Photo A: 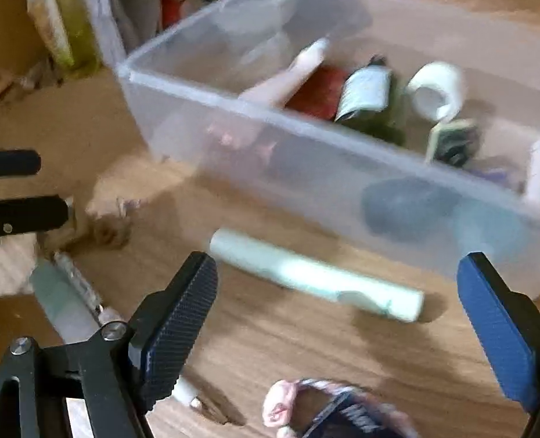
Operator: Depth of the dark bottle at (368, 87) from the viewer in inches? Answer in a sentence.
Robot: That's 7.6 inches.
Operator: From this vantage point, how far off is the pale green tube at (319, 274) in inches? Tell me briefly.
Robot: Estimated at 6.4 inches.
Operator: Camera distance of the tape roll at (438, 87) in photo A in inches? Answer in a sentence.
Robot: It's 7.9 inches away.
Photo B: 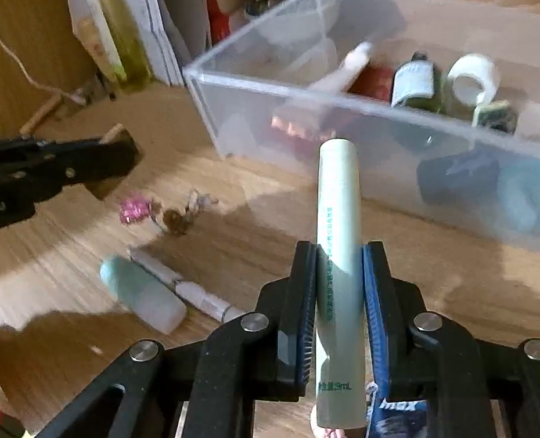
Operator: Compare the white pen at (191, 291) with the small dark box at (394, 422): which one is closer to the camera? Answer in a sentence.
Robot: I'd say the small dark box.
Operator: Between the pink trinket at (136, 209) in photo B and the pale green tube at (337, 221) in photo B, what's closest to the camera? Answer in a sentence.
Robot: The pale green tube is closest.
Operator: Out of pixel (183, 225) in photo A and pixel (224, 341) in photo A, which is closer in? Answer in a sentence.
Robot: Pixel (224, 341) in photo A is closest.
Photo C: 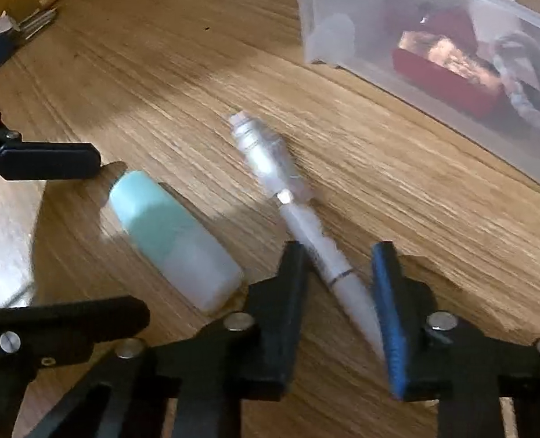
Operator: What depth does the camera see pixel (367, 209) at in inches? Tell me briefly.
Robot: 5.5 inches or so.
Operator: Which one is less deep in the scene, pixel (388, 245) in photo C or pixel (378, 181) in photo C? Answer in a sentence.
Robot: That would be pixel (388, 245) in photo C.
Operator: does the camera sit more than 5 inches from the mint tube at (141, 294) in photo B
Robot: Yes.
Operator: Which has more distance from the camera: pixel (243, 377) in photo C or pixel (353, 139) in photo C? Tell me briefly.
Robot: pixel (353, 139) in photo C
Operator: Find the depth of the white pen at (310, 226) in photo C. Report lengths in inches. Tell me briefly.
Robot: Roughly 5.2 inches.
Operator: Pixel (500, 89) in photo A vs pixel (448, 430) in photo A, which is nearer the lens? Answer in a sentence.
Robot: The nearer one is pixel (448, 430) in photo A.
